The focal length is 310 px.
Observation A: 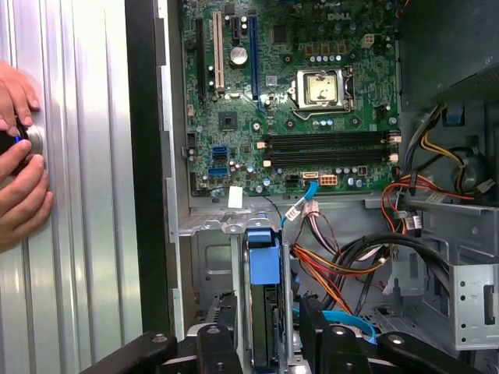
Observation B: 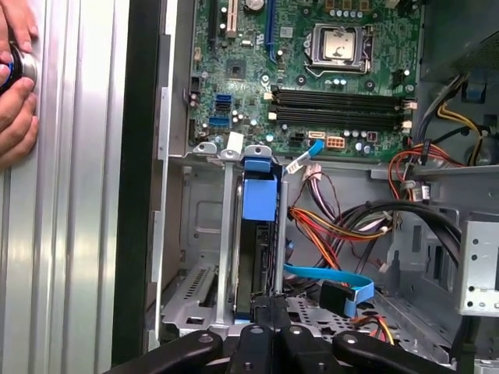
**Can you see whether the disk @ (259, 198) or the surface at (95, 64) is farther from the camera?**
surface at (95, 64)

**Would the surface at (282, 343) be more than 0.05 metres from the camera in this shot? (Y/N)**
Y

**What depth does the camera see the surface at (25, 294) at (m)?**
0.362

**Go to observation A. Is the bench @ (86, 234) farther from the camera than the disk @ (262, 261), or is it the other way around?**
bench

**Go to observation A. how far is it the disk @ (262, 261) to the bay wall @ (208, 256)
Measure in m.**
0.172

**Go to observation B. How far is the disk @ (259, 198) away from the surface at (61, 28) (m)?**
0.336

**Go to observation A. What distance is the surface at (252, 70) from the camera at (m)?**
0.354

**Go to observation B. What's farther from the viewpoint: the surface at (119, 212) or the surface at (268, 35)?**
surface at (268, 35)

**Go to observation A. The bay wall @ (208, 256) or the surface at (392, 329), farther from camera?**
bay wall @ (208, 256)

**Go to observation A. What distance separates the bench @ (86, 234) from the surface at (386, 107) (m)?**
0.391

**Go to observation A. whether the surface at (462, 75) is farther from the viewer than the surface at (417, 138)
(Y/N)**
N

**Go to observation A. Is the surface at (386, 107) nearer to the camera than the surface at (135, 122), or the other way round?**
surface at (135, 122)

